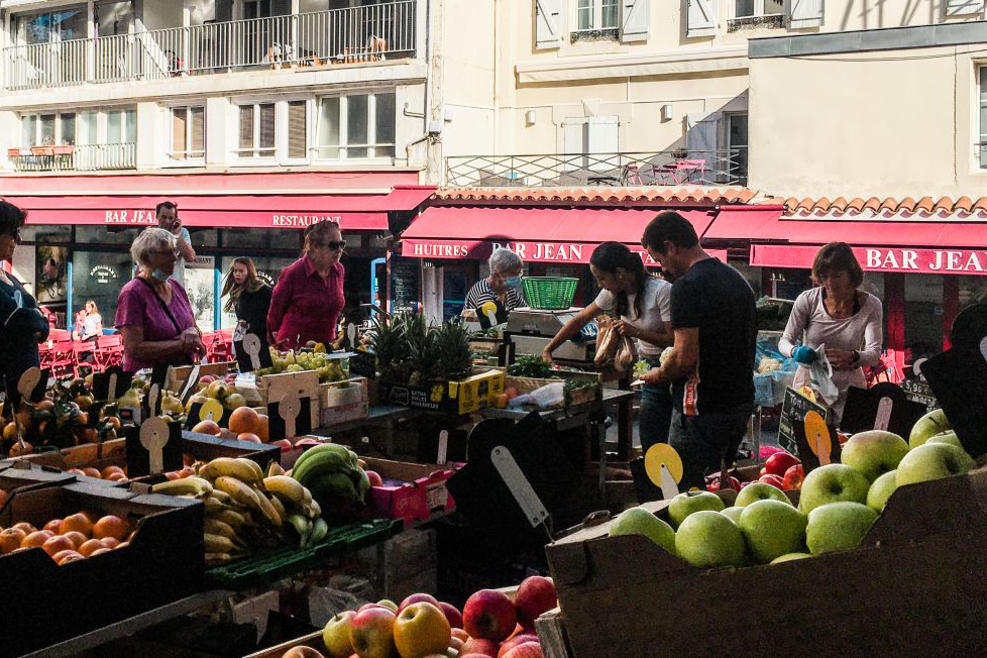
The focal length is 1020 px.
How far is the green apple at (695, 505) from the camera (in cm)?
205.9
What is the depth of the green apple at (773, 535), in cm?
184.5
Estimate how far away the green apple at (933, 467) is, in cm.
199.1
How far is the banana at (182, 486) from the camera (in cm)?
295.7
